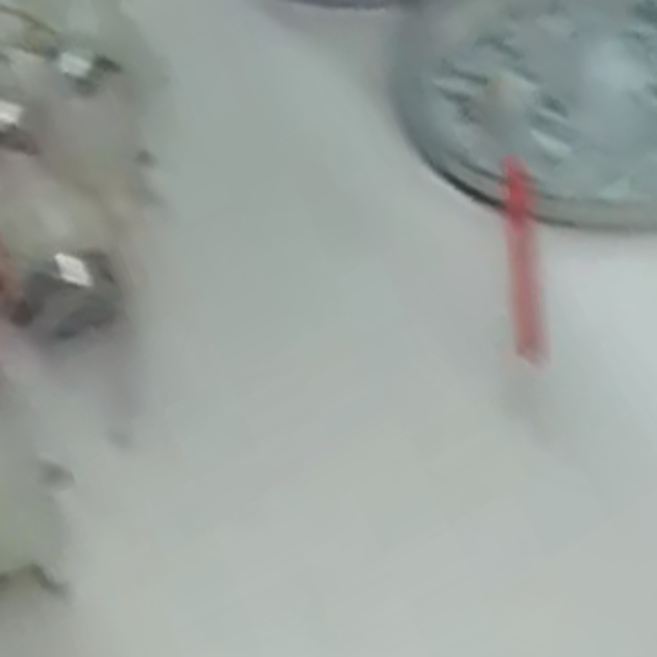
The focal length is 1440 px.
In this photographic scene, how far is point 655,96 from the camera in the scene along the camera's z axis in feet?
1.443

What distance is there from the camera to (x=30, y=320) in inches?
14.87

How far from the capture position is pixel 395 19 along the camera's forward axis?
460 mm

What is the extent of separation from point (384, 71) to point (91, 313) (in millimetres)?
130

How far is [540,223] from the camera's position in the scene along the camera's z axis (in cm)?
39.4

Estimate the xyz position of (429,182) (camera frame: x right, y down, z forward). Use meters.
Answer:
(0.030, -0.044, 0.430)

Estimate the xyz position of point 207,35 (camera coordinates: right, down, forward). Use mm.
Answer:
(-39, -94, 460)

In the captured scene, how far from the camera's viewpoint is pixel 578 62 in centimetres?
44.6

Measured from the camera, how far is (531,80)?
43.5cm

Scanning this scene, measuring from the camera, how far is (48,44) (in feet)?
1.378

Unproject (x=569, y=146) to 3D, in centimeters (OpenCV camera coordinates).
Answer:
(7.2, -5.4, 42.2)

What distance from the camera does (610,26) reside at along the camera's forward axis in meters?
0.464

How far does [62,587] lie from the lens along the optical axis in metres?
0.334
